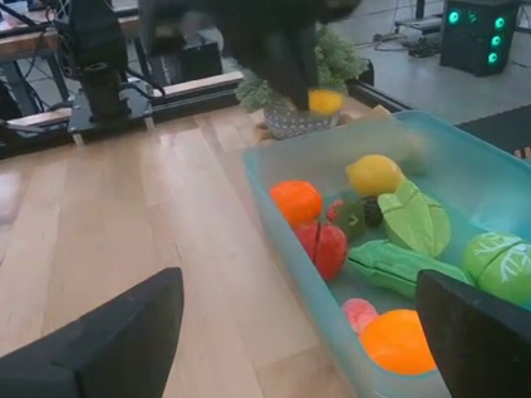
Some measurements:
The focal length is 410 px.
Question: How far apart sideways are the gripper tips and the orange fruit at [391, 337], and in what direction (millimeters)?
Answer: Roughly 56 millimeters to the right.

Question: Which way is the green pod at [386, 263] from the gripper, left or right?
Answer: The green pod at [386, 263]? right.

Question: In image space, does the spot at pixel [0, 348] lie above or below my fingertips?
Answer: The spot at pixel [0, 348] appears below the fingertips in the photo.

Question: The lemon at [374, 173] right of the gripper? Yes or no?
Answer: Yes

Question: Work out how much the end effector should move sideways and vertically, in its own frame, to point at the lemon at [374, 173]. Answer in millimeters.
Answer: Aligning the claw with the lemon at [374, 173] in gripper coordinates takes 89 millimeters to the right and 33 millimeters down.

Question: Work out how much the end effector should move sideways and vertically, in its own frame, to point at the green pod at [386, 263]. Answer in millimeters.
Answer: Shift 75 millimeters to the right and 73 millimeters down.

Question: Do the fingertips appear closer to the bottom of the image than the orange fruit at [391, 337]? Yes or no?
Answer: No.

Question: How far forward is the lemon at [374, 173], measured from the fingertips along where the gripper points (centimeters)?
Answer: 27.0 centimeters from the fingertips.

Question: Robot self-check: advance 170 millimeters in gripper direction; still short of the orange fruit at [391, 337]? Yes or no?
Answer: No

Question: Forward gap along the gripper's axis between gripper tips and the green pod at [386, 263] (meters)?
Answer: Close to 0.166 meters.

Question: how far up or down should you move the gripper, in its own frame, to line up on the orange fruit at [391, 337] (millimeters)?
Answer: You'd move 78 millimeters down.

